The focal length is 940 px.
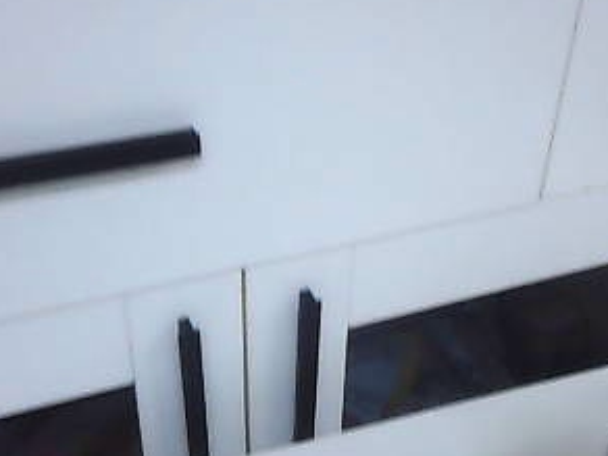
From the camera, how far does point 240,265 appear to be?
1.811 feet

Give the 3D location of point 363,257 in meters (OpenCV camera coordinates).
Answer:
(0.037, 0.018, 0.585)

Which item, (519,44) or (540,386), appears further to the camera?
(540,386)

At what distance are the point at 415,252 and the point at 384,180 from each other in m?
0.068

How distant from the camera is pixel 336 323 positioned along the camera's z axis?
611 mm

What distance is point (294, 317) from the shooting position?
593 mm

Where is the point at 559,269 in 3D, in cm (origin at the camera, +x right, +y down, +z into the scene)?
(18.0, 2.9, 66.1)

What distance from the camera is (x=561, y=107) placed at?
0.570 metres

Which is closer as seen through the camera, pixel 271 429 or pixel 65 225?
pixel 65 225

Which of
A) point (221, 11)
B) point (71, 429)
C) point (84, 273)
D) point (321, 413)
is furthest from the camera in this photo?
point (321, 413)

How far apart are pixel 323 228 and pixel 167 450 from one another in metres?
0.188

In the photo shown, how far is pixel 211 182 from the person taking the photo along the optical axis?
510mm

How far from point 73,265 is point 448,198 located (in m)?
0.227

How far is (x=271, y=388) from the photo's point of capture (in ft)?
2.049

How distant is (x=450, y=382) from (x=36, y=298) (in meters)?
0.318

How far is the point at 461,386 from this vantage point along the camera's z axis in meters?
0.700

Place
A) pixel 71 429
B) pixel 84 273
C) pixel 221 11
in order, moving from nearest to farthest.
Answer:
pixel 221 11 → pixel 84 273 → pixel 71 429

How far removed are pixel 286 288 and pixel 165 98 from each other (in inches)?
6.16

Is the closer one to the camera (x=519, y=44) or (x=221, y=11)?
(x=221, y=11)

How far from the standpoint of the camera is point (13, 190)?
0.470 meters

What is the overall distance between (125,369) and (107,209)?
0.119 metres

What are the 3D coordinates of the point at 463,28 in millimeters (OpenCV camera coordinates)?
(86, -108, 510)

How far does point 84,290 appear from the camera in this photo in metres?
0.522
